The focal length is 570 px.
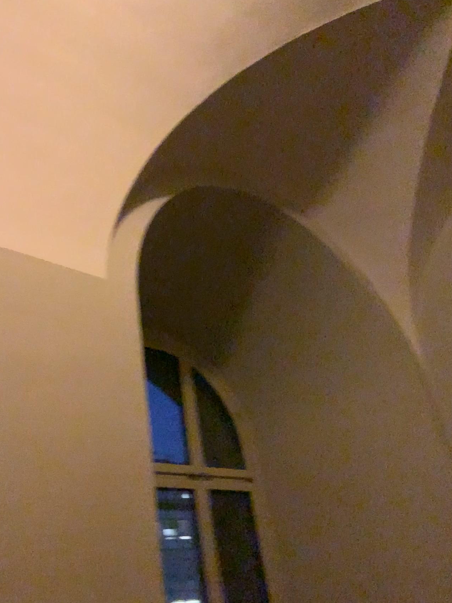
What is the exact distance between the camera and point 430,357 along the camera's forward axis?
12.9 ft

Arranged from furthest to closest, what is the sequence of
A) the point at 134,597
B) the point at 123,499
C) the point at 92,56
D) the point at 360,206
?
the point at 360,206 > the point at 92,56 > the point at 123,499 > the point at 134,597

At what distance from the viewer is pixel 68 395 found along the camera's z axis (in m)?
1.95

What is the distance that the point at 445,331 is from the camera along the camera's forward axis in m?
3.93

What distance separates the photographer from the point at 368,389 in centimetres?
402

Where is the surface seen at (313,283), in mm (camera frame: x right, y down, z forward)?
(641, -133, 4162)

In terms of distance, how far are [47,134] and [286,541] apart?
3153 millimetres

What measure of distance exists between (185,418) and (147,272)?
45.8 inches

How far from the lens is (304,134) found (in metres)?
3.57

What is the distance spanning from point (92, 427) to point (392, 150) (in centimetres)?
278

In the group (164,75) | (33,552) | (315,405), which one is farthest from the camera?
(315,405)

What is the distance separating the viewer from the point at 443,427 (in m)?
3.68

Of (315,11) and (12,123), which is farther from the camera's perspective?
(315,11)

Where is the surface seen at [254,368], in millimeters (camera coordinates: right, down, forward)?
(226, 534, 4513)

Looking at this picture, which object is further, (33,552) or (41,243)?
(41,243)

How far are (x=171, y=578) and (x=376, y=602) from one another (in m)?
1.63

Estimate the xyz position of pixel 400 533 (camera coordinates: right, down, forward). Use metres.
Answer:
(1.10, 1.46, 3.55)

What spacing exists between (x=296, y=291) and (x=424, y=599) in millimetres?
2132

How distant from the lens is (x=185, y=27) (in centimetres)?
261

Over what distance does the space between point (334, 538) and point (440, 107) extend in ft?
9.55

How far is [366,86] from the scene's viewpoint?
133 inches

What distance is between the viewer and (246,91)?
307cm

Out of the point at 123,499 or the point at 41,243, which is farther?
the point at 41,243
